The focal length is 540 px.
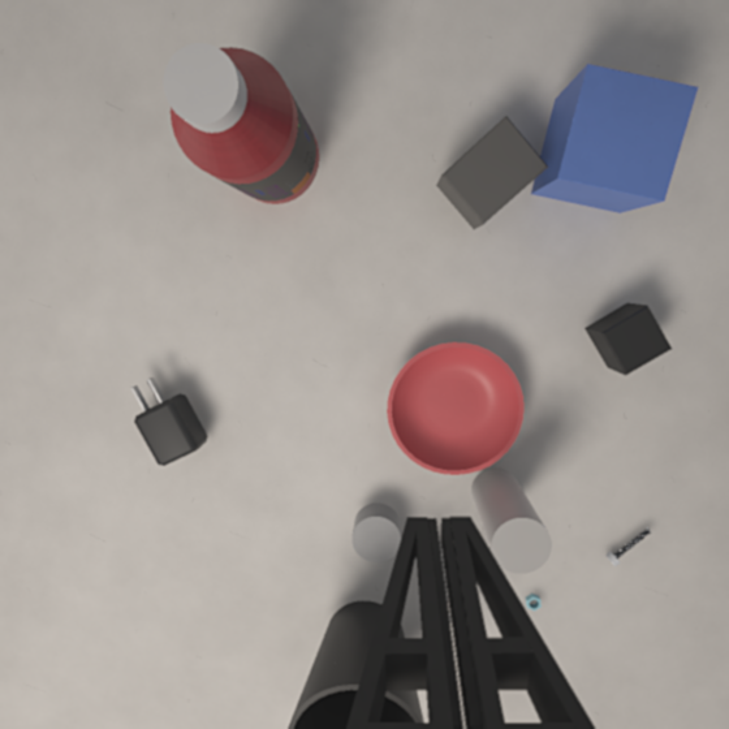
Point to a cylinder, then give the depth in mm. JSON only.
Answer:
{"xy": [510, 522], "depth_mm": 299}

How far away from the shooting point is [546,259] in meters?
0.351

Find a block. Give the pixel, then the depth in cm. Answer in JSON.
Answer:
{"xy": [491, 173], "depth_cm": 30.7}

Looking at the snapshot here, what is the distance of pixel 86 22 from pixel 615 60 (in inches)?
12.91

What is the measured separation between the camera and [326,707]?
36.0cm

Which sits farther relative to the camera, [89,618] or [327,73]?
[89,618]

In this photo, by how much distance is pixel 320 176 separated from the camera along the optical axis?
1.147 ft

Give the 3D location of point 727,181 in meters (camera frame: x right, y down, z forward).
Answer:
(0.225, -0.114, 0.338)

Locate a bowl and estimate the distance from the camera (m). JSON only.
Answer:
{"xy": [454, 409], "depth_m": 0.366}

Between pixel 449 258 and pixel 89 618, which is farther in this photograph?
pixel 89 618

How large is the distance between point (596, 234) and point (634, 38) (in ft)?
0.381

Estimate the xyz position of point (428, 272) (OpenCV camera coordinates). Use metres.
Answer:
(0.042, -0.060, 0.356)

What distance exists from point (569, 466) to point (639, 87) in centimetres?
23.2

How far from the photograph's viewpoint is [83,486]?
393mm

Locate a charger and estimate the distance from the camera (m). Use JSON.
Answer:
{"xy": [168, 426], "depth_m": 0.354}

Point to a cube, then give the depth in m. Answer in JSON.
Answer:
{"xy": [628, 337], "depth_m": 0.326}

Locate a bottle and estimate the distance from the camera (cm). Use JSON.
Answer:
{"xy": [240, 121], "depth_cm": 23.3}

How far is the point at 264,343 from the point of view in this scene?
369mm

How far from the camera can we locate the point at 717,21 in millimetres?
324

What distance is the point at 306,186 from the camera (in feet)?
1.128

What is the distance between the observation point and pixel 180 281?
36.5 cm

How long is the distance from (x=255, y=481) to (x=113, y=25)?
1.014 feet

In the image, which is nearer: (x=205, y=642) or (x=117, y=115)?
(x=117, y=115)
